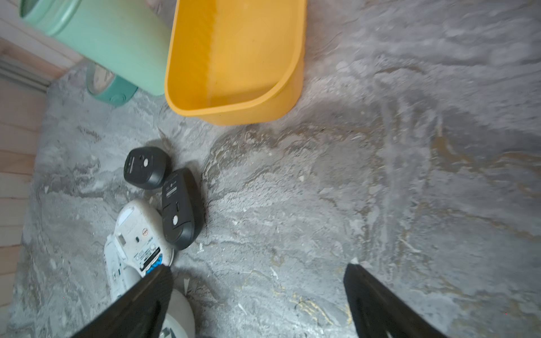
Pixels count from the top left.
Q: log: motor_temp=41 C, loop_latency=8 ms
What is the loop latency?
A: The loop latency is 8 ms.
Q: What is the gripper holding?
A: The gripper isn't holding anything.
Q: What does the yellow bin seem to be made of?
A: Smooth plastic
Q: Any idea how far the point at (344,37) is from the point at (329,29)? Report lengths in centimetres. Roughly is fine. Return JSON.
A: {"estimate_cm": 2}
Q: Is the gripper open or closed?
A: The gripper is open.
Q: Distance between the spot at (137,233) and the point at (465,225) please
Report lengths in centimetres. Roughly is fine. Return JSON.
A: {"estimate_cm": 35}
